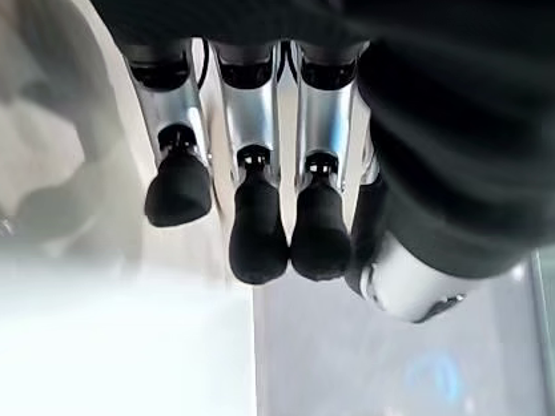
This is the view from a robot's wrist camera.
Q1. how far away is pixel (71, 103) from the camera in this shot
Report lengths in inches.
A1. 5.0 in

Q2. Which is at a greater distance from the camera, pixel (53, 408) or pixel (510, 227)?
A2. pixel (53, 408)

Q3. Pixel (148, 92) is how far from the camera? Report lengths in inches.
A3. 4.5 in

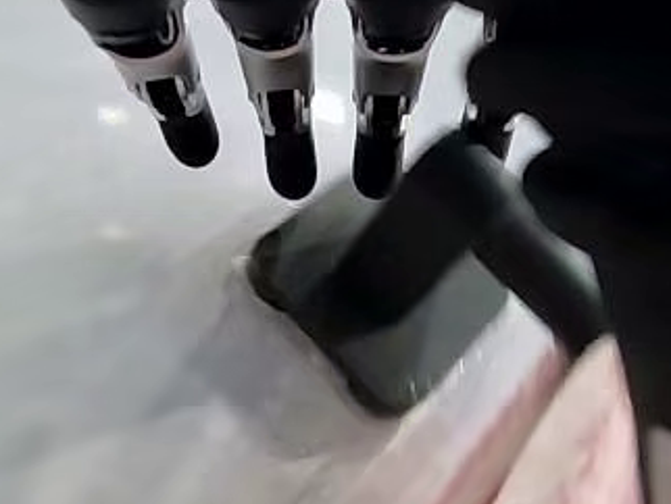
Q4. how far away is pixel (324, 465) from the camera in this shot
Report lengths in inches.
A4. 8.1 in

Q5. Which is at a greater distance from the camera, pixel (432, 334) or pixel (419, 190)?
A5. pixel (432, 334)

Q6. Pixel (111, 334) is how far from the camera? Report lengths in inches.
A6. 8.0 in

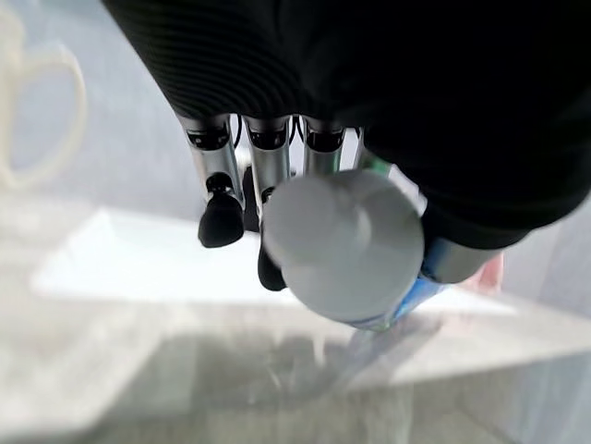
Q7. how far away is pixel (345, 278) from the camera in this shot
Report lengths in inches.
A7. 2.8 in

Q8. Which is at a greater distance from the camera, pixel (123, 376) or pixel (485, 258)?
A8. pixel (123, 376)

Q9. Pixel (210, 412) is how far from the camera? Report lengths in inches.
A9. 5.5 in

